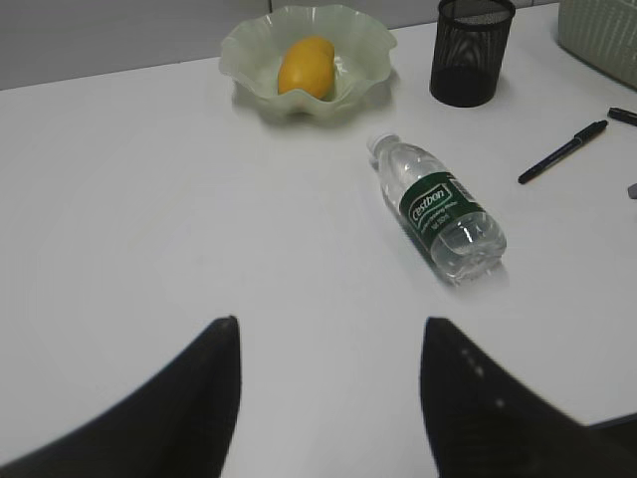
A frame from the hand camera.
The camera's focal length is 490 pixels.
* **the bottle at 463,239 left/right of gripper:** right
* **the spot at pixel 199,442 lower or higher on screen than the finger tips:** lower
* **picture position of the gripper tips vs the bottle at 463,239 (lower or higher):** lower
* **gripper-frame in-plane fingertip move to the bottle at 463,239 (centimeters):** 11 to the right and 8 down
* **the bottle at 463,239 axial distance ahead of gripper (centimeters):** 26
